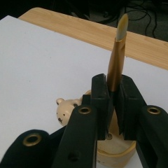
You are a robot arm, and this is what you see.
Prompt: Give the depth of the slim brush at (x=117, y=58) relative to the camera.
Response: 8.8 centimeters

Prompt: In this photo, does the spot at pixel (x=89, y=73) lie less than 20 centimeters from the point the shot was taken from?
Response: no

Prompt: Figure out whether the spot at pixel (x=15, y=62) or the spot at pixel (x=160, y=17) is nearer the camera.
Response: the spot at pixel (x=15, y=62)

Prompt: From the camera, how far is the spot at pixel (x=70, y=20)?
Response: 44.6 centimeters

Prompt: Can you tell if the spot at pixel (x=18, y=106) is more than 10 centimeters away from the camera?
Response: yes

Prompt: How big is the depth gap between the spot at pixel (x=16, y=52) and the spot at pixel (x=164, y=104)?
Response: 14.7 centimeters

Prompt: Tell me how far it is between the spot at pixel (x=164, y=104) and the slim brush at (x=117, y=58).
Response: 17.8 centimeters

